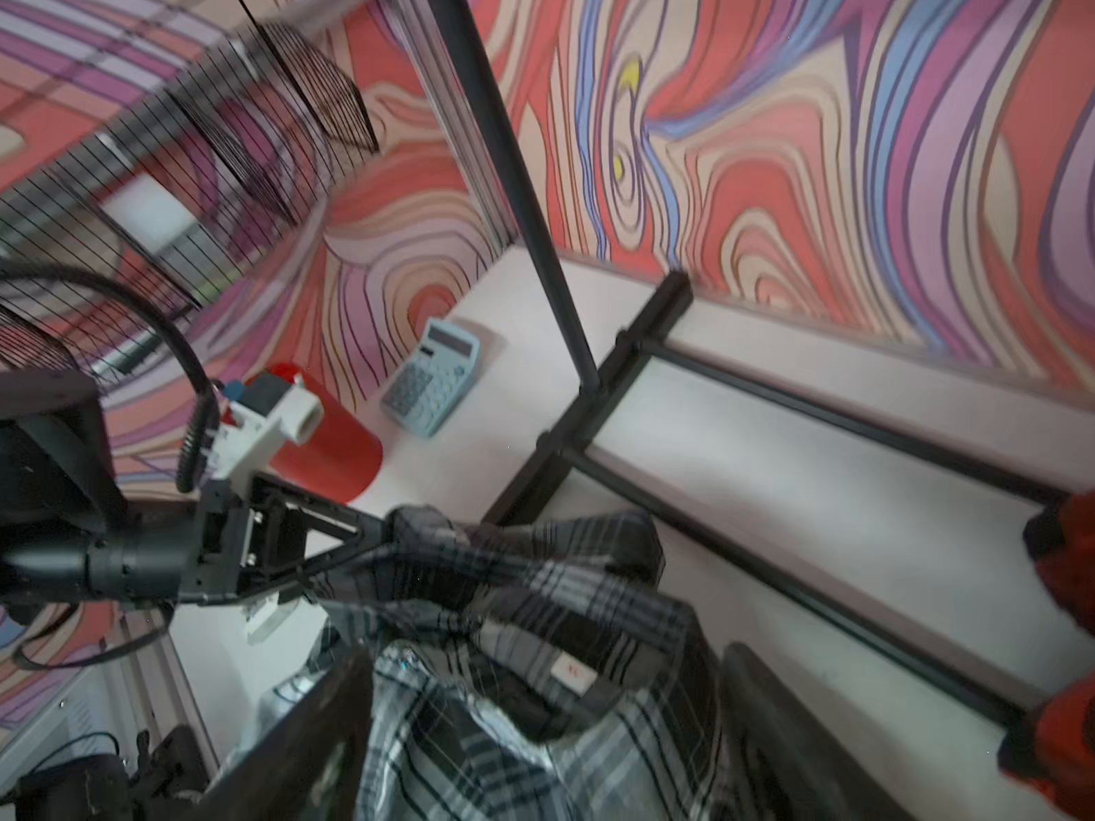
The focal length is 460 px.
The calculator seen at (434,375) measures 15cm across.
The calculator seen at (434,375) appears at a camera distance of 65cm.
